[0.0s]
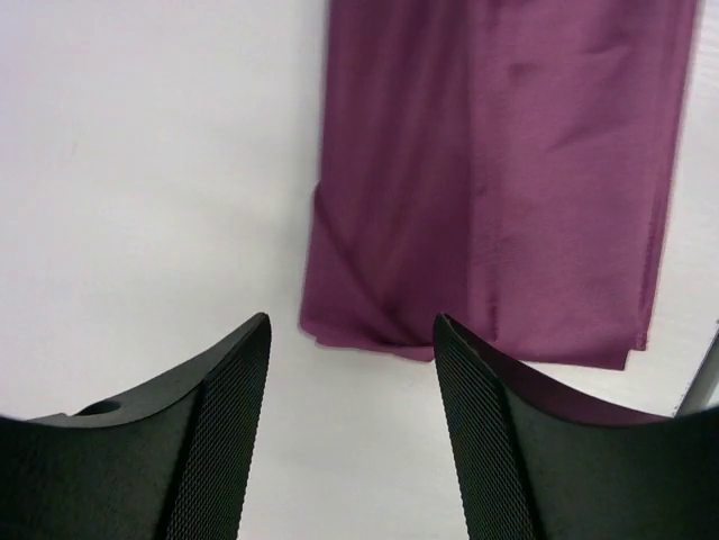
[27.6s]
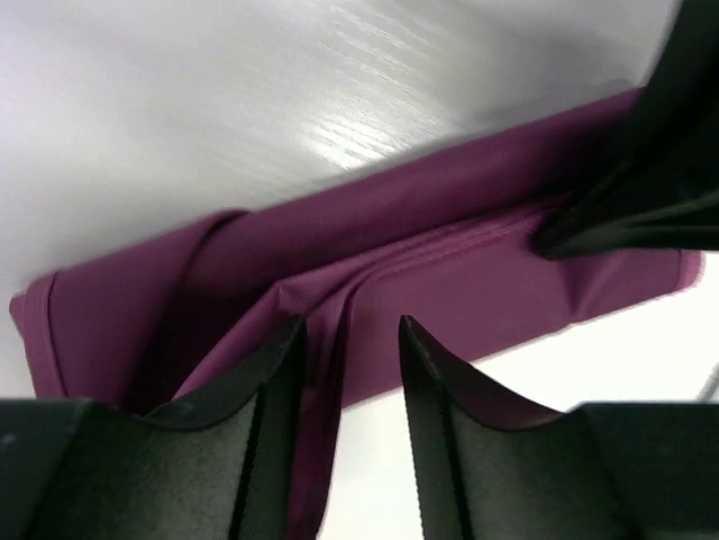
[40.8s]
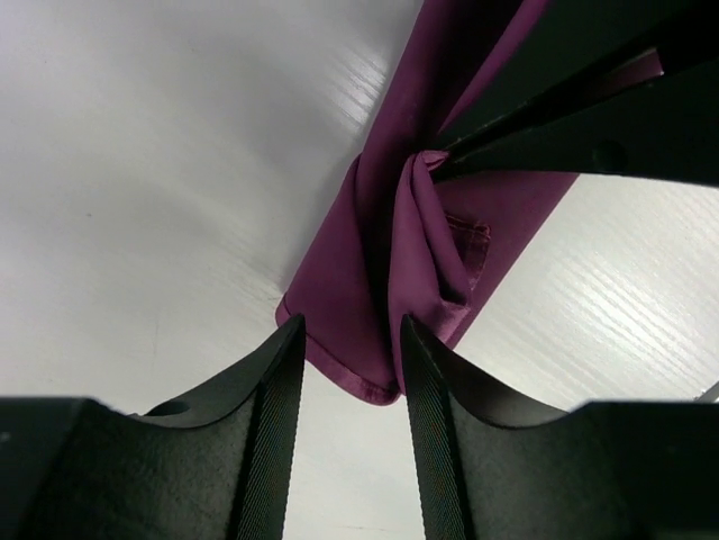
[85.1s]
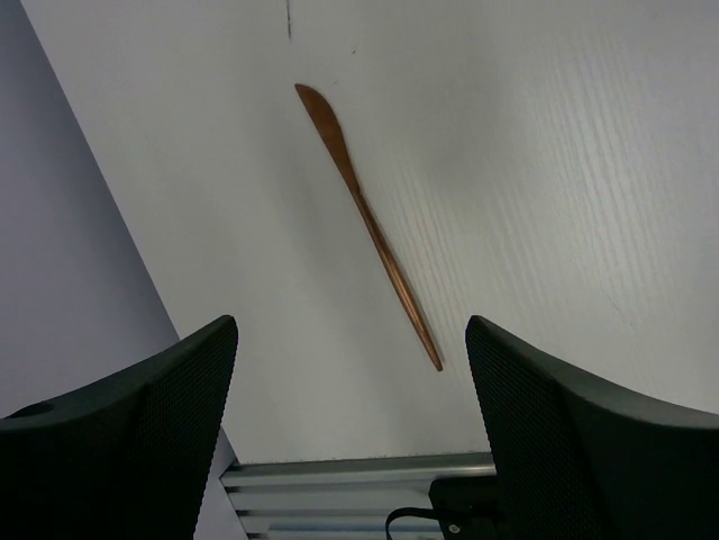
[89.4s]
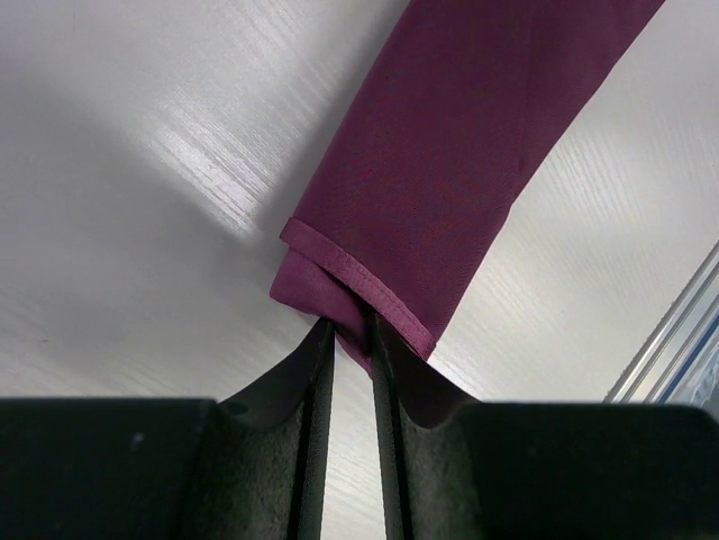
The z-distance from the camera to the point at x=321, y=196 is 147 mm.
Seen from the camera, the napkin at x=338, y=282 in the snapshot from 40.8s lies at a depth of 168 mm.
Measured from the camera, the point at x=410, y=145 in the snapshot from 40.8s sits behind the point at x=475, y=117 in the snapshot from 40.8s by 33 mm.
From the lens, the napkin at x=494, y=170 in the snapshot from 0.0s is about 206 mm away.
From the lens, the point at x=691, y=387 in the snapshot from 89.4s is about 371 mm away.
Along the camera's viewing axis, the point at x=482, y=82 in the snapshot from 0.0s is 200 mm out.
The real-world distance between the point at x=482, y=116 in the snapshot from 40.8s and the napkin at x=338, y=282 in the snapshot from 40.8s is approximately 78 mm.
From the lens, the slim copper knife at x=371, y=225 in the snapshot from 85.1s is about 290 mm away.
